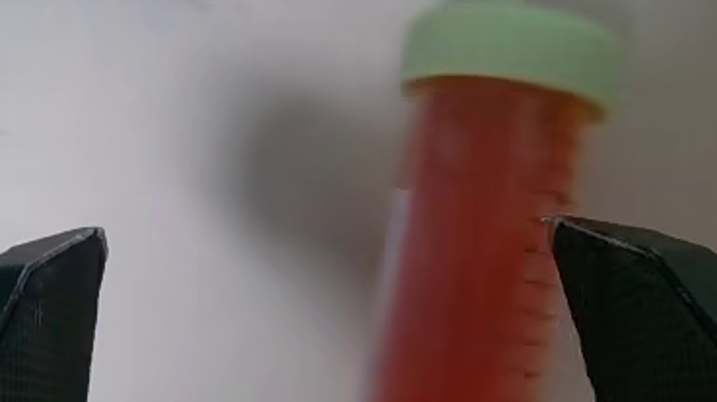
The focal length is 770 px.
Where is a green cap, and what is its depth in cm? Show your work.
Location: (515, 41)
Edge pixels: (408, 37), (620, 64)
Span in pixels = sqrt((620 - 408)^2 + (64 - 37)^2) = 214 px
True span: about 3.2 cm
Depth = focal length * true span / span in pixels = 770 * 3.2 / 214 = 11.5 cm
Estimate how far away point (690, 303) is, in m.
0.07
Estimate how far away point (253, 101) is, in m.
0.14
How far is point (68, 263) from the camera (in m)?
0.09
